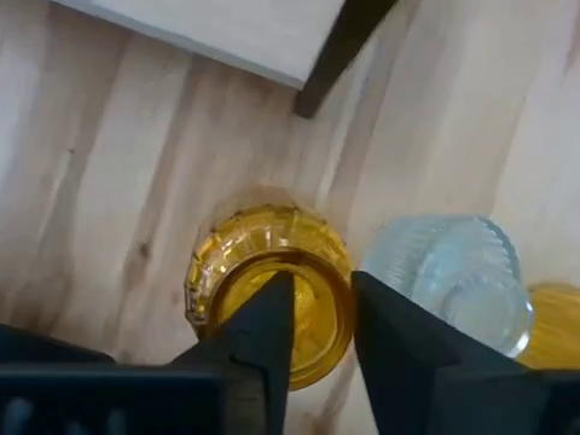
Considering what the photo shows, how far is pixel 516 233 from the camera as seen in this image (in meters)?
0.206

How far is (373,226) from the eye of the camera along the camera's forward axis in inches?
7.86

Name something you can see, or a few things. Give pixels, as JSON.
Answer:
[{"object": "ribbed amber glass vase", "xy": [260, 280]}, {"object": "clear ribbed vase", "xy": [452, 272]}]

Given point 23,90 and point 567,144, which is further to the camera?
point 567,144

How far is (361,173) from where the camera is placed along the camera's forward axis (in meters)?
0.198

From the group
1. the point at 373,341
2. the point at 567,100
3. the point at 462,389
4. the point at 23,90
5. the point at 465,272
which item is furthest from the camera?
the point at 567,100

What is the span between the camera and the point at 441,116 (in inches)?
7.89

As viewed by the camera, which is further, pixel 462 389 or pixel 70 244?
pixel 70 244

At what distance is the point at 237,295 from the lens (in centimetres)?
10.0

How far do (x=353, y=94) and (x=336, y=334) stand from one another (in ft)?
0.446

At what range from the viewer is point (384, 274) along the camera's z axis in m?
0.176

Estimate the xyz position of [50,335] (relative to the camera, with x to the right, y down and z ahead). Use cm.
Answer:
(-11.7, 5.8, 19.0)

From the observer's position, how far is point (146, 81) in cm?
18.9

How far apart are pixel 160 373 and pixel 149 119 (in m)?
0.177

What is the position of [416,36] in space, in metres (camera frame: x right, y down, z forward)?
(0.064, -0.092, 0.198)

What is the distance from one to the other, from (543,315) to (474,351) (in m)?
0.153

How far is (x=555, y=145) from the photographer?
205 mm

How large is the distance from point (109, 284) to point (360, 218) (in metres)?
0.129
